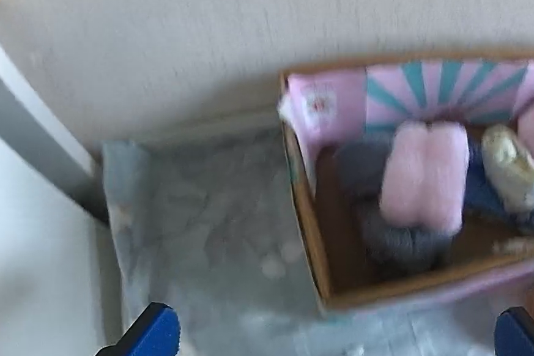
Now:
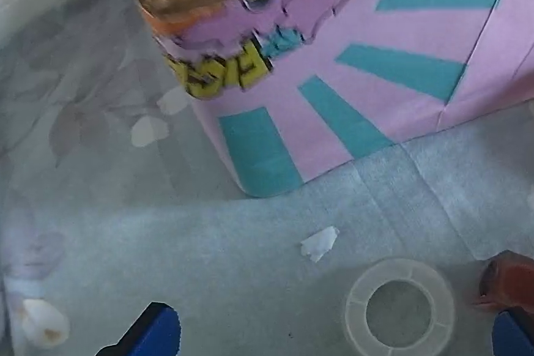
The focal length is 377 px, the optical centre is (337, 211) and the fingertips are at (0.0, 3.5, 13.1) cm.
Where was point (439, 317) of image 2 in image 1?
out of view
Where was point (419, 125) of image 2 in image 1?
[421, 304]
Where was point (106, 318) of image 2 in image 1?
out of view
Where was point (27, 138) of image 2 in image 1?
[182, 237]
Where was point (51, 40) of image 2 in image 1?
[200, 164]
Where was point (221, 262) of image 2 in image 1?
[304, 350]
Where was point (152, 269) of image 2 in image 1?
[265, 344]
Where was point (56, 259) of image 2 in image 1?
[203, 323]
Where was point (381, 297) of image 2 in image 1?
out of view
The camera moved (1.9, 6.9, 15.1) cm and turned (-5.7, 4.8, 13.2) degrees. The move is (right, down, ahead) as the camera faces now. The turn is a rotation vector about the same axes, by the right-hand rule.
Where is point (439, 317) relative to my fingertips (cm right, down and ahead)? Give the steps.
In image 1: out of view, so can't triangulate
Estimated depth ≈ 14.0 cm
Right of the camera ≈ 4.0 cm
Down from the camera ≈ 4.2 cm
Offset = (right, down, depth) - fingertips = (4.0, 4.2, 14.0) - (0.0, 3.5, 13.1) = (4.0, 0.7, 0.9) cm
Between the fingers? maybe
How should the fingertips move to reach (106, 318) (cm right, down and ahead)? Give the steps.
In image 1: out of view, so can't triangulate
Estimated depth ≈ 13.7 cm
Right of the camera ≈ -10.1 cm
Down from the camera ≈ 4.7 cm
Offset = (right, down, depth) - fingertips = (-10.1, 4.7, 13.7) - (0.0, 3.5, 13.1) = (-10.1, 1.2, 0.6) cm
Between the fingers? no
